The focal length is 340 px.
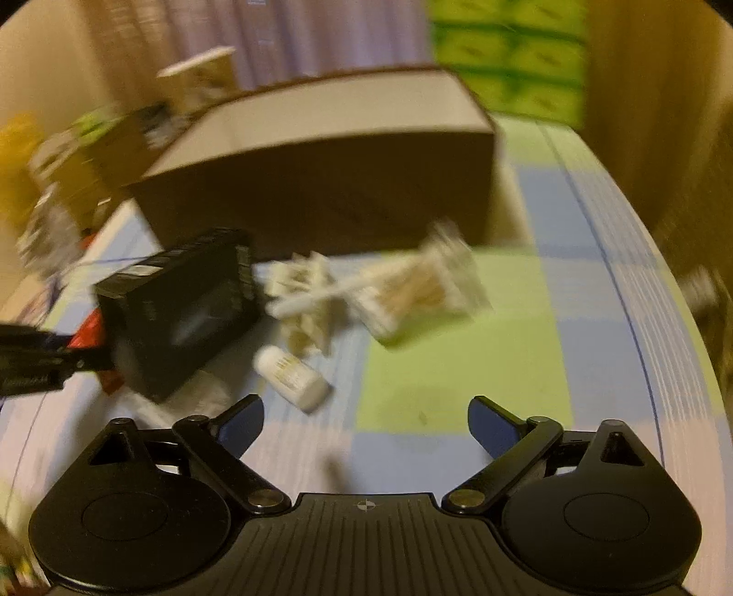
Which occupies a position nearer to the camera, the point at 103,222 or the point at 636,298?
the point at 636,298

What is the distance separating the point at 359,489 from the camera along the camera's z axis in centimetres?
19.5

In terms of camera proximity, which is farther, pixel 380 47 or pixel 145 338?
pixel 380 47

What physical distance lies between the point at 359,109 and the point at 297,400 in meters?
0.399

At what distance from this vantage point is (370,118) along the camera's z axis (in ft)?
1.402

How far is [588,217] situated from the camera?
1.031 ft

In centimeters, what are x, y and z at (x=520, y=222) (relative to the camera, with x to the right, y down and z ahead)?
(16.0, -9.9, 32.1)

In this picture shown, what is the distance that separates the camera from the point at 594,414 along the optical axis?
196 millimetres

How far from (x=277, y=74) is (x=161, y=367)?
1493mm

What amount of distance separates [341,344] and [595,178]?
40.1 cm

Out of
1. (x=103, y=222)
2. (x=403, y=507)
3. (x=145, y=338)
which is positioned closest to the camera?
(x=403, y=507)

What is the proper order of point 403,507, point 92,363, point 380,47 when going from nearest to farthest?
1. point 403,507
2. point 92,363
3. point 380,47

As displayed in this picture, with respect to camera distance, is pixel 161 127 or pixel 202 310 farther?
pixel 161 127

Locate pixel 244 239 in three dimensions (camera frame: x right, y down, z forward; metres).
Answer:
(-0.092, -0.059, 0.246)

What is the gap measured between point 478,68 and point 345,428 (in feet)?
1.893

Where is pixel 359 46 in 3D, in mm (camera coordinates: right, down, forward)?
(-28, -1129, 1102)

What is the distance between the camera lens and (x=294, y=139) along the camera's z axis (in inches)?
17.96

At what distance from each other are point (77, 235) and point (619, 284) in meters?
1.431

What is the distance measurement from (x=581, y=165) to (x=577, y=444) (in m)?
0.462

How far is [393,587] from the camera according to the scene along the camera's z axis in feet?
0.122

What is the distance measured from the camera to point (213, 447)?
0.076m

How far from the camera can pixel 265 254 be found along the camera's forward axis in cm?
32.6

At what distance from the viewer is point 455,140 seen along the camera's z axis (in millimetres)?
220
